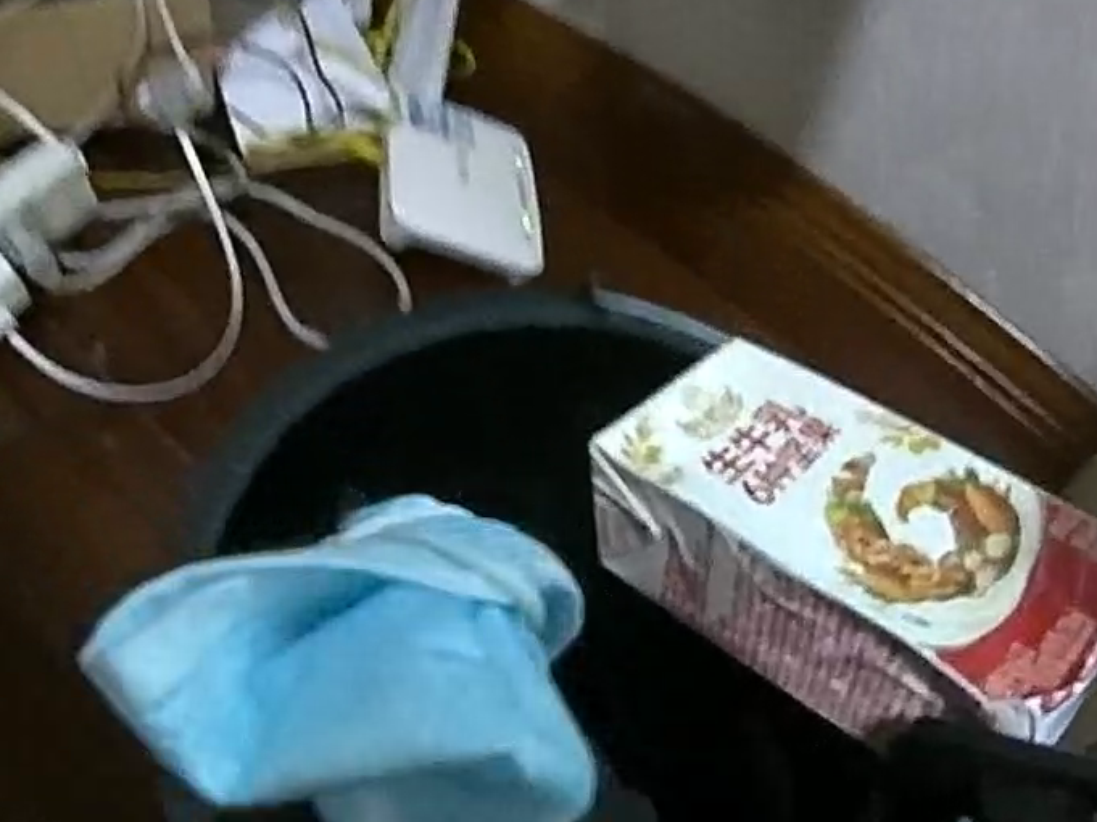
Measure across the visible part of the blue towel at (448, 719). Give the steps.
True size: about 4.3 cm
Edges: (200, 563), (587, 806)
Apparent size = sqrt((587 - 200)^2 + (806 - 563)^2) = 457 px
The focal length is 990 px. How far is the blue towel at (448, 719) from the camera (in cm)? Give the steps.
Depth = focal length * true size / apparent size = 990 * 4.3 / 457 = 9.3 cm
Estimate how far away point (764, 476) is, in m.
0.186
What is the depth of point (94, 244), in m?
0.625
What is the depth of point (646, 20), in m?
0.696
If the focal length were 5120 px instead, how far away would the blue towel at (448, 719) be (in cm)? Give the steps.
Depth = focal length * true size / apparent size = 5120 * 4.3 / 457 = 48.2 cm
